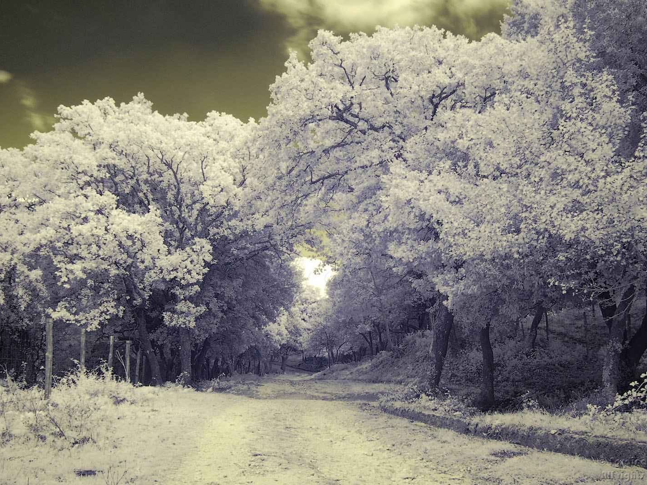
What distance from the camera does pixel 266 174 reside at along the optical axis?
19093 millimetres

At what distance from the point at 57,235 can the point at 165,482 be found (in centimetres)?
1692

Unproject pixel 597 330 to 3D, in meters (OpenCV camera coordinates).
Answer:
(15.41, 4.92, 25.76)

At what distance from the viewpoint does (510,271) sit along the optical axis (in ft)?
37.9

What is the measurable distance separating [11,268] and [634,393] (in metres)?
28.5

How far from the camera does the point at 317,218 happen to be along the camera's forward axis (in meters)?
19.4

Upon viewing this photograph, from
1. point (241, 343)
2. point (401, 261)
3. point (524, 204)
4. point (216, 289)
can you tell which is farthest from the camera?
point (241, 343)

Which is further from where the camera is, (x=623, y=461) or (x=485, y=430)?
(x=485, y=430)

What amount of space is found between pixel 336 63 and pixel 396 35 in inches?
93.0

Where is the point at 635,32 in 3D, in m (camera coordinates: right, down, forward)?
(7.81, -5.26, 11.44)

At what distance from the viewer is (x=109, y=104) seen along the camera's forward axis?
24.6 m

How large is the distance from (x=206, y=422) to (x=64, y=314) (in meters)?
10.8

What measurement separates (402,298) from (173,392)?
24.4 meters

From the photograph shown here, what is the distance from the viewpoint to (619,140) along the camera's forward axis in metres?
10.9

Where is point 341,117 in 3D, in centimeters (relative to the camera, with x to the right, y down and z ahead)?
(65, -454, 1693)

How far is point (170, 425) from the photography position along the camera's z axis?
11.6 metres

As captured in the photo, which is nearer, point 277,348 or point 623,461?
point 623,461

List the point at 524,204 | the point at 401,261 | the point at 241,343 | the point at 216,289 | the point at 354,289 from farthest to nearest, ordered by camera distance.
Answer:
the point at 354,289, the point at 241,343, the point at 216,289, the point at 401,261, the point at 524,204

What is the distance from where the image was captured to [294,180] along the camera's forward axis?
60.2 feet

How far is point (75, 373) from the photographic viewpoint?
16894 mm

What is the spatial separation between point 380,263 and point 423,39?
8327 mm

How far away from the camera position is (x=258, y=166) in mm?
19054

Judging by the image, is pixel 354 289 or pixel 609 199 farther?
pixel 354 289
